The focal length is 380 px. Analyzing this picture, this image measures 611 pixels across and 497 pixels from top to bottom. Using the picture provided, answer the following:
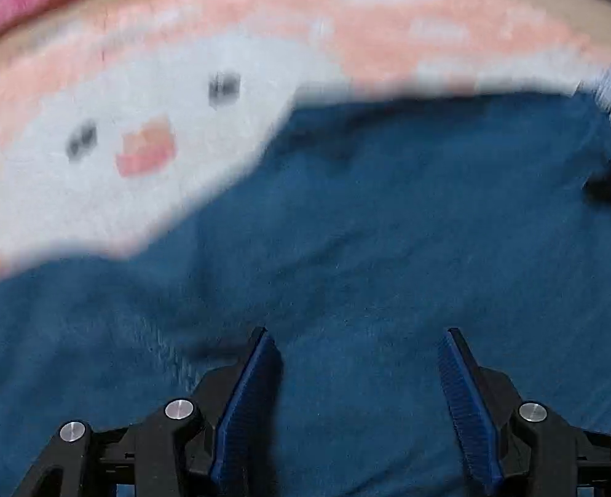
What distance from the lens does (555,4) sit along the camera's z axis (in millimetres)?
437

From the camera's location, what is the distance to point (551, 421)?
63mm

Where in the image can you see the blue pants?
[354,254]

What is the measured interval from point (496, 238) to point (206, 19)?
1.242 ft

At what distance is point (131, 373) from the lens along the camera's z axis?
112 millimetres

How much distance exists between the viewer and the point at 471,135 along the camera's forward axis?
180mm

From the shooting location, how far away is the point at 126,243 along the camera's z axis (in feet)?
0.547

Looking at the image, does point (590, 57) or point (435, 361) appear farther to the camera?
point (590, 57)

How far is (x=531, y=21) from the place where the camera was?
0.338 meters

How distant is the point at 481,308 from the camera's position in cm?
12.6

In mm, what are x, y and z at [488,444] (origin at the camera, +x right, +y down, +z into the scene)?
(37, 41, 64)

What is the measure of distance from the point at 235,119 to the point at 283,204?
102 millimetres

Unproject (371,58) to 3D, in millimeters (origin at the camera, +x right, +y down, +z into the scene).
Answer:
(48, -149, 267)

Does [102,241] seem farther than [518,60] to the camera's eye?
No

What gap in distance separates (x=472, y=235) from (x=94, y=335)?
0.496 feet

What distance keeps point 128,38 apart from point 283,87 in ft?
0.846

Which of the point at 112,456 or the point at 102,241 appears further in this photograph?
the point at 102,241

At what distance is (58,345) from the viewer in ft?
0.381
